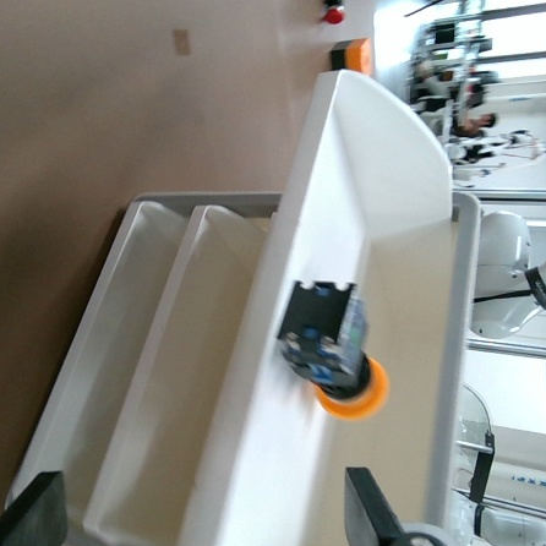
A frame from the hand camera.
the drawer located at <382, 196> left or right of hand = right
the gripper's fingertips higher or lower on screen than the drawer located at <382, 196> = lower
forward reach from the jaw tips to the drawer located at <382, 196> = 16 cm
